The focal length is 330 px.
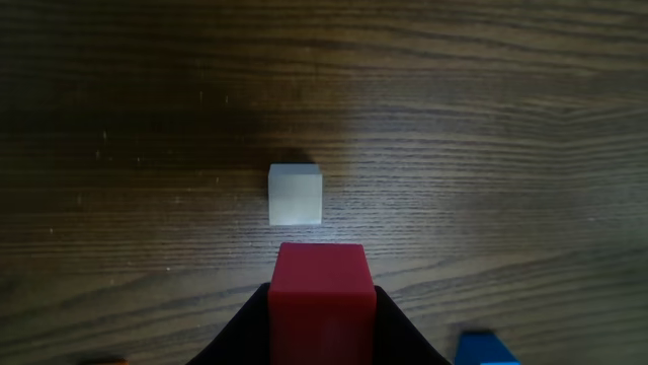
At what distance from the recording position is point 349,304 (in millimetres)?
78

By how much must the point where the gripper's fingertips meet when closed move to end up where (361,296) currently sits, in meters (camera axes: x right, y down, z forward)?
(0.011, -0.008, -0.017)

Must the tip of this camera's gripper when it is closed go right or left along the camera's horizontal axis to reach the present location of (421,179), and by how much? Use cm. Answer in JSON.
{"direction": "right", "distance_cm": 6.1}

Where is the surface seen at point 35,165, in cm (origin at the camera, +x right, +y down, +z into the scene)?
(-14.6, -0.9, 16.9)

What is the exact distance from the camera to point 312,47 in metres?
0.168

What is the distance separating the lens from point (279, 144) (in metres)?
0.178

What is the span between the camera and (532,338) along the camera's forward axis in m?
0.224

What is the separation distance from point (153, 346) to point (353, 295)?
0.586 ft

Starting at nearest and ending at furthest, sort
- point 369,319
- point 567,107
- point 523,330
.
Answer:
point 369,319 → point 567,107 → point 523,330

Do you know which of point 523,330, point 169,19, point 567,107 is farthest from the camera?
point 523,330

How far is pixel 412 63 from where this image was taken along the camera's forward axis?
0.174m

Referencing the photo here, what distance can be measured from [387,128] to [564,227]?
5.28 inches

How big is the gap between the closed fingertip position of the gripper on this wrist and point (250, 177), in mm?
100

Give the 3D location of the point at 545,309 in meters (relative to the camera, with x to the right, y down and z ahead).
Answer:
(0.154, 0.085, 0.219)

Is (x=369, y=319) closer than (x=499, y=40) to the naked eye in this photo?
Yes

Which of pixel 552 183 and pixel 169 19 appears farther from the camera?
pixel 552 183

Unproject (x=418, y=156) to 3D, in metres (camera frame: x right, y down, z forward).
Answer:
(0.058, -0.015, 0.187)

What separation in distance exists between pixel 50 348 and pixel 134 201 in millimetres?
108

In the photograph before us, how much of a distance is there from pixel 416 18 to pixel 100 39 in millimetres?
159

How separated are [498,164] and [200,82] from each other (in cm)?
17.3

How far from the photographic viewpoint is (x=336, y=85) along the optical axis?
174mm

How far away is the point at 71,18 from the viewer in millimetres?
156

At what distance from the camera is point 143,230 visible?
0.598 feet

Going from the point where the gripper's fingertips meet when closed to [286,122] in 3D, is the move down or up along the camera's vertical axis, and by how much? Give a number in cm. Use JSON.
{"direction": "up", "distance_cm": 6.8}

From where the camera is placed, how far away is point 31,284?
18.4 centimetres

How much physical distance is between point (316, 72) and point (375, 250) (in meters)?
0.108

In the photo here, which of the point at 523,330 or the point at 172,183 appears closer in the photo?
the point at 172,183
